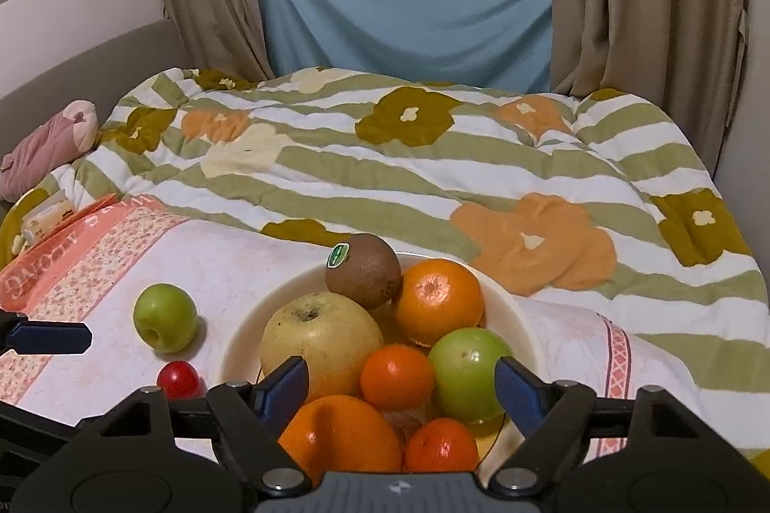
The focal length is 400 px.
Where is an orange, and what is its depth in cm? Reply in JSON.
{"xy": [438, 298], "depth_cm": 24.0}
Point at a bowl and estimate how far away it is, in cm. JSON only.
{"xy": [497, 438], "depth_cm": 20.9}
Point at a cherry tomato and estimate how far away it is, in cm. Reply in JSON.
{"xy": [178, 378], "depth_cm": 23.3}
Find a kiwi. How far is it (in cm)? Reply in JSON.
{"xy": [364, 270], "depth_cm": 23.9}
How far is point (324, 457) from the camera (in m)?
0.164
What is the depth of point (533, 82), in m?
1.253
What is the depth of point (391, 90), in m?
1.000
